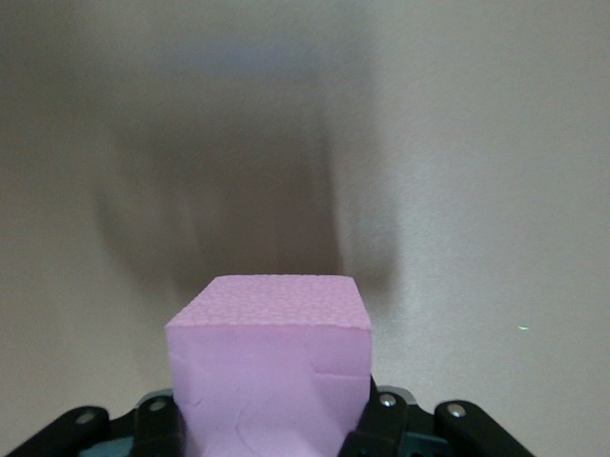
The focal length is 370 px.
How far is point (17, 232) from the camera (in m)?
0.184
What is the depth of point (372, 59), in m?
0.164
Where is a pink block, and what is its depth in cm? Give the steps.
Location: (270, 351)
Endpoints: (171, 366), (370, 366)
Size in the image = 370 − 171 = 199 px
Actual size ≈ 5.8 cm
Distance = focal length × actual size / size in the image = 370 × 5.8 / 199 = 10.8 cm
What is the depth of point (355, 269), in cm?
17.8
